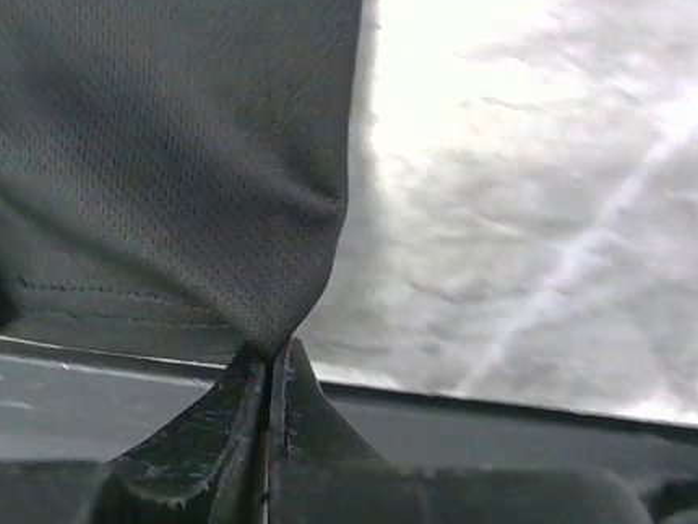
What's the camera depth reading for the spot at pixel (515,174)?
A. 0.230 m B. 0.124 m C. 0.067 m D. 0.036 m
B. 0.124 m
which one is more distant the spot at pixel (349,388) or the spot at pixel (396,153)
A. the spot at pixel (396,153) B. the spot at pixel (349,388)
B. the spot at pixel (349,388)
How much is the distance from the spot at pixel (270,93) to the spot at pixel (406,448)?
A. 0.351 m B. 0.185 m C. 0.098 m D. 0.665 m
C. 0.098 m
Work out how far the spot at pixel (554,291) is from the camera's viewpoint.
A. 0.296 m B. 0.137 m
B. 0.137 m
What's the spatial distance between the spot at pixel (515,174) and the spot at pixel (474,313)?
A. 0.068 m B. 0.276 m C. 0.034 m D. 0.137 m
C. 0.034 m
What's farther from the viewpoint: the spot at pixel (474,313) or the spot at pixel (406,448)?
A. the spot at pixel (474,313) B. the spot at pixel (406,448)
B. the spot at pixel (406,448)
Estimate how far from the lens the spot at pixel (270,93) is.
A. 0.027 m B. 0.057 m C. 0.120 m
C. 0.120 m
Quick check: how far is the spot at pixel (349,388) from the spot at pixel (396,153)?
A. 0.035 m B. 0.063 m
B. 0.063 m
